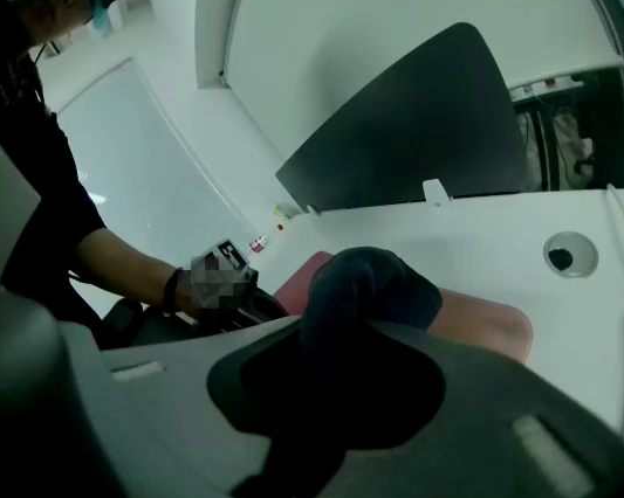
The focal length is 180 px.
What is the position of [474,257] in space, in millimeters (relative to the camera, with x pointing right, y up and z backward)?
(209, -17, -175)

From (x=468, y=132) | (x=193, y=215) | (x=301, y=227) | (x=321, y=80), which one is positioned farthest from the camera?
(x=193, y=215)

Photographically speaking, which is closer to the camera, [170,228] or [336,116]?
[336,116]

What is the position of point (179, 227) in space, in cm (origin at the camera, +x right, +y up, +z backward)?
(-73.2, 10.3, -86.9)

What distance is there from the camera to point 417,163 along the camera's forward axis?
0.814 feet

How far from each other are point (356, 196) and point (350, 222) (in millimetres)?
76

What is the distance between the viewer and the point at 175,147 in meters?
0.776

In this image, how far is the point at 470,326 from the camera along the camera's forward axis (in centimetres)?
13.2

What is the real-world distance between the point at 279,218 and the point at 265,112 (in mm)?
558

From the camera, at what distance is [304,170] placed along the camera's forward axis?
52.9 centimetres

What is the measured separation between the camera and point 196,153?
0.813 meters

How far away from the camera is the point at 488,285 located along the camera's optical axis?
142mm

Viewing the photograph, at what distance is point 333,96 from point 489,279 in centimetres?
60.8

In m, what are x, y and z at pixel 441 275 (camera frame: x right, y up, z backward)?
(0.169, -0.039, -0.198)

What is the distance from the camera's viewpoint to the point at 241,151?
0.890m

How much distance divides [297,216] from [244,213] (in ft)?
1.021

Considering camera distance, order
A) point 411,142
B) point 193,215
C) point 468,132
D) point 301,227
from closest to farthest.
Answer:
point 468,132 → point 411,142 → point 301,227 → point 193,215

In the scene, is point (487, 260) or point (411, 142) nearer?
point (487, 260)

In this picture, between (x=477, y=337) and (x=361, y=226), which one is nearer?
(x=477, y=337)

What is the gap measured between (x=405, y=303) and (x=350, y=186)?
0.379 metres

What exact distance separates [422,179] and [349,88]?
0.364 meters

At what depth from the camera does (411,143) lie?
0.227 meters

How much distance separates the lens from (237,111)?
82.7 cm
